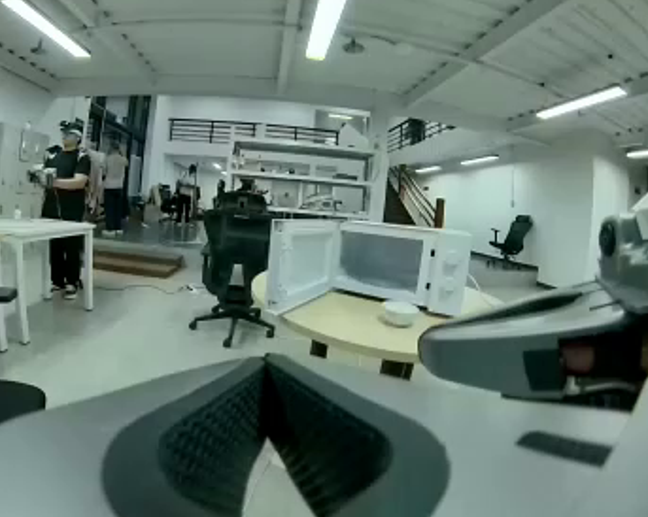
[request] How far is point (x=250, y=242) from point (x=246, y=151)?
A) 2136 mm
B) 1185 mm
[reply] A) 2136 mm
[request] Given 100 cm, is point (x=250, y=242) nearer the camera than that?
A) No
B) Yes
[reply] A) No
